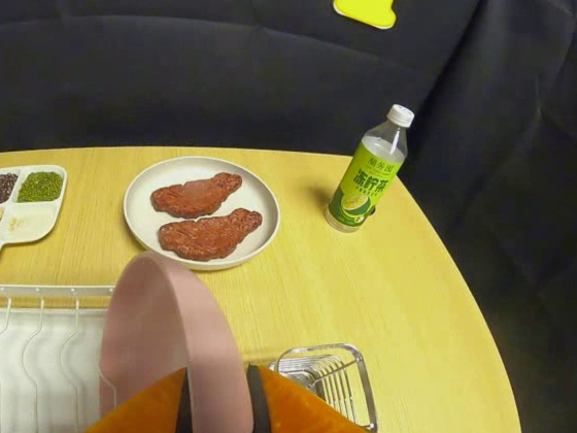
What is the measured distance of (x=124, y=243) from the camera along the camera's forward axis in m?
0.364

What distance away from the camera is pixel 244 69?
0.544 meters

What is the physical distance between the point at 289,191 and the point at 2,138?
0.527 m

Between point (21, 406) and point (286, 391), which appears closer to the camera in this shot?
point (286, 391)

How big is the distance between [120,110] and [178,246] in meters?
0.333

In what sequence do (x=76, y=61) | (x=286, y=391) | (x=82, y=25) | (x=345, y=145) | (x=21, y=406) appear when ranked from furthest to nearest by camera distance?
1. (x=345, y=145)
2. (x=76, y=61)
3. (x=82, y=25)
4. (x=21, y=406)
5. (x=286, y=391)

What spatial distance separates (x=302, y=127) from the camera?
2.287 feet

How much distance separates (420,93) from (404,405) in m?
0.768

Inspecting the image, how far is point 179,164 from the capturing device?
46.2 centimetres

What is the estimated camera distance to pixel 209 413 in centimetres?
8.4

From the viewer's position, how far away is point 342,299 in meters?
0.401

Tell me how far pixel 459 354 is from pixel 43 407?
49.1 cm

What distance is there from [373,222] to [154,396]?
0.470 meters

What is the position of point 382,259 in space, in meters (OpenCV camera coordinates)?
(0.137, 0.068, 0.471)

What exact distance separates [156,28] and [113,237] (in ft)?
1.237

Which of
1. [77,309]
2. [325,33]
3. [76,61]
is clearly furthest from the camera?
[325,33]

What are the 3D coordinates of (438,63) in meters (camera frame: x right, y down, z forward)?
(0.391, -0.433, 0.701)

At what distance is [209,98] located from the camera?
562mm

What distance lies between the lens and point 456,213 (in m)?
0.851

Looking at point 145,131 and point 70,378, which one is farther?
point 145,131

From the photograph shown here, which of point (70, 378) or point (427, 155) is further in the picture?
point (427, 155)

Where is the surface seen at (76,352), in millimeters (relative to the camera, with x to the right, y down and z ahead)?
(-193, 145, 245)

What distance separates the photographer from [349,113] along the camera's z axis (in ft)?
2.364
